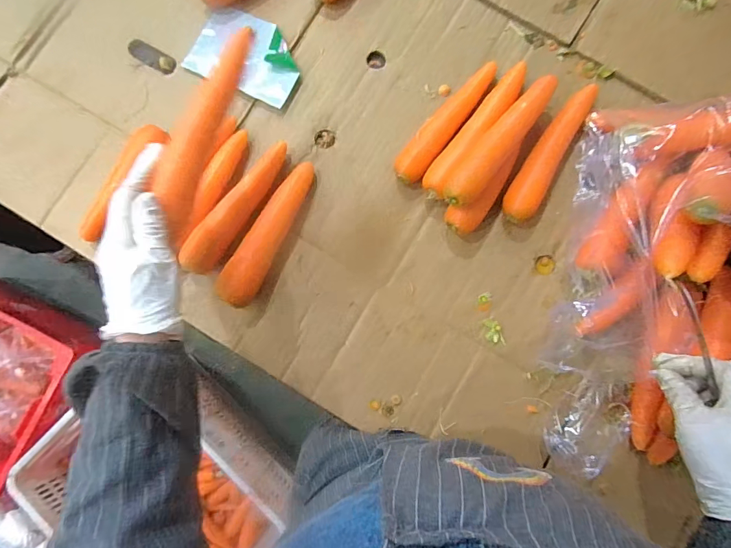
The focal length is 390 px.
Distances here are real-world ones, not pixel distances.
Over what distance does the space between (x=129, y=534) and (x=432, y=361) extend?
302 millimetres

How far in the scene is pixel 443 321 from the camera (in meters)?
0.445

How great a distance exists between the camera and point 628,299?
40.3 centimetres

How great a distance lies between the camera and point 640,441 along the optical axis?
0.409m

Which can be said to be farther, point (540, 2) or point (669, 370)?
point (540, 2)

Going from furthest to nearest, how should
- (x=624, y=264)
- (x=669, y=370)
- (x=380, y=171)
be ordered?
(x=380, y=171)
(x=624, y=264)
(x=669, y=370)

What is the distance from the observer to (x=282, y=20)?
49.2 cm

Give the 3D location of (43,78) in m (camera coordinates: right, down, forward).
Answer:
(-0.400, -0.243, 0.489)

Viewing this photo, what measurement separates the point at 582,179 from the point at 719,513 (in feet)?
1.078

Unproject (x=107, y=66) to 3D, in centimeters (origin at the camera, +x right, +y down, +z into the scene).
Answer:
(-31.9, -25.7, 48.7)

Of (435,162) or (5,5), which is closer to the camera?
(435,162)

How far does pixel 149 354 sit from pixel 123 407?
4.0 cm

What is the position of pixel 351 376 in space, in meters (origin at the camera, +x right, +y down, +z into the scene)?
(-0.015, 0.113, 0.436)

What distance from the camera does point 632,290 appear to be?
399mm

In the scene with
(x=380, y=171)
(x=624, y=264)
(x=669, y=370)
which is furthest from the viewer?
(x=380, y=171)

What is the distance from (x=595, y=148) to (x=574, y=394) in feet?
0.894

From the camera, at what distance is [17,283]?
4.532 ft

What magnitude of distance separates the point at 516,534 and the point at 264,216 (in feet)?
1.181

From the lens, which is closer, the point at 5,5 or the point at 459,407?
the point at 459,407

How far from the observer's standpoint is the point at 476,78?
1.508ft

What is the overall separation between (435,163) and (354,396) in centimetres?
27.4

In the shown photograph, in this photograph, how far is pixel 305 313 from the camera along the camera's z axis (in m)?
0.449

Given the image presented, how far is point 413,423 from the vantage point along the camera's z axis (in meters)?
0.429
